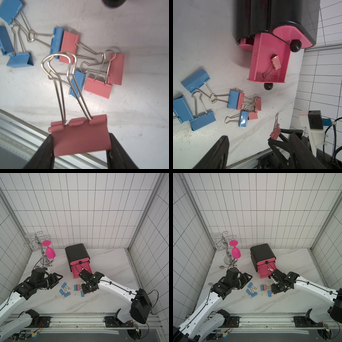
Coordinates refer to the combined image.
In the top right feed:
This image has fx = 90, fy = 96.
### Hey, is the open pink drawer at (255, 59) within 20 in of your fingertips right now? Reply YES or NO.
YES

